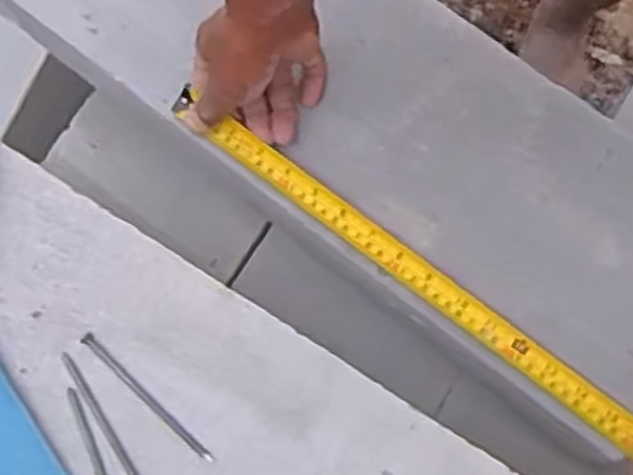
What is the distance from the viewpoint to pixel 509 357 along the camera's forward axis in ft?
1.812

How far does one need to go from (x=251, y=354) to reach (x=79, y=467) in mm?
116

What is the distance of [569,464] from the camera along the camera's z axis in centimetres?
62.5

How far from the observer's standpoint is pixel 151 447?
0.455m

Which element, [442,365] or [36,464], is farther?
[442,365]

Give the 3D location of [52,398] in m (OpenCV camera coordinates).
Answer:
(-0.152, 0.093, 0.466)

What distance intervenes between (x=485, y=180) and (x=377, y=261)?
101mm

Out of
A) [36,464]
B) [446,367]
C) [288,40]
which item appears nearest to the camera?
[36,464]

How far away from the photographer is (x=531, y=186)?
23.22 inches

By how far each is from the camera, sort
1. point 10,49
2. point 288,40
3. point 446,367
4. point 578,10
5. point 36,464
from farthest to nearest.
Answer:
1. point 10,49
2. point 578,10
3. point 446,367
4. point 288,40
5. point 36,464

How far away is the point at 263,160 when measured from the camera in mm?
593

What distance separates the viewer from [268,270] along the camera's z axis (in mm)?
686

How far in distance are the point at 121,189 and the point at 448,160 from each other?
0.294 metres

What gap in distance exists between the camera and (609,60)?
1.062 m

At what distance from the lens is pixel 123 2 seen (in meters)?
0.638

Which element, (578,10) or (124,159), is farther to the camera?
(578,10)

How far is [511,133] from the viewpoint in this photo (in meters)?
0.598

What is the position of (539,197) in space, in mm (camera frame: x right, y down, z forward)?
(163, -29, 587)

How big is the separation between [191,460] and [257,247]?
0.864 ft

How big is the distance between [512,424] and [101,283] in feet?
1.138

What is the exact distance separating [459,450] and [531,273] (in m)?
0.174

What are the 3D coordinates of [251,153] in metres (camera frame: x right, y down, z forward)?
(-0.047, -0.061, 0.596)

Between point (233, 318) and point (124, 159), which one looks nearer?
point (233, 318)
